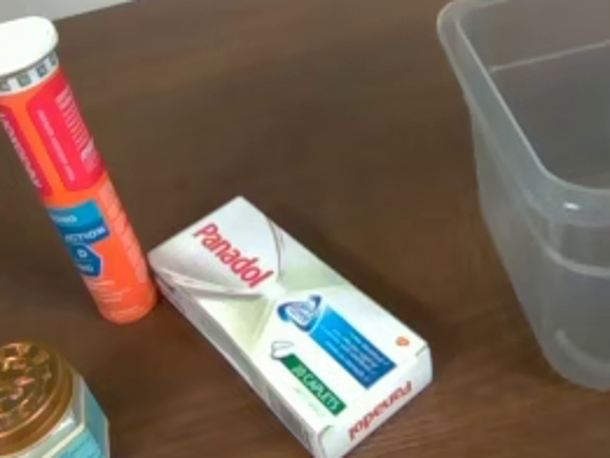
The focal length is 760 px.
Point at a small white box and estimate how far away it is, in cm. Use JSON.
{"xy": [330, 358], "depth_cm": 26.7}
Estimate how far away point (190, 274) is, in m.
0.31
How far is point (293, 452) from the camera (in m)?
0.27
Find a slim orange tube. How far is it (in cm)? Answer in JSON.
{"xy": [8, 57], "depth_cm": 25.5}
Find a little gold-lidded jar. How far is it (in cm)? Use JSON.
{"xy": [29, 417], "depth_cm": 24.3}
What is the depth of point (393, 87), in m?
0.44
